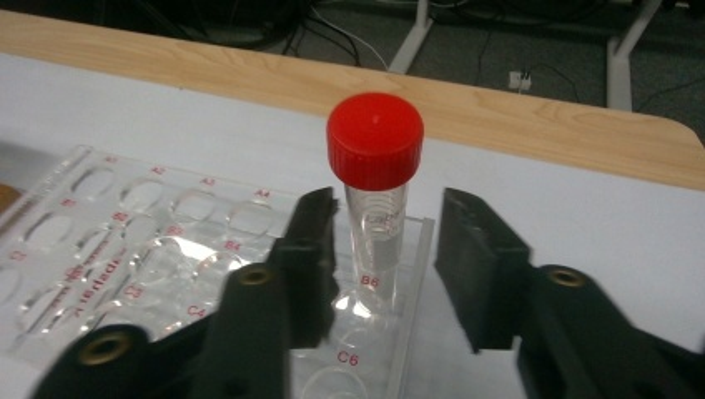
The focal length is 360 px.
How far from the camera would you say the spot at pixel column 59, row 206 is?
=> 5.5 inches
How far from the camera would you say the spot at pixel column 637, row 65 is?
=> 51.7 inches
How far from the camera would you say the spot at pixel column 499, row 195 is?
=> 8.7 inches
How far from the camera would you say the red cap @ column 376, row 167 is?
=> 2.9 inches
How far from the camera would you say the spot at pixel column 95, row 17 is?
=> 48.8 inches
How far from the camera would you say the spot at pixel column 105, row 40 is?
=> 15.8 inches
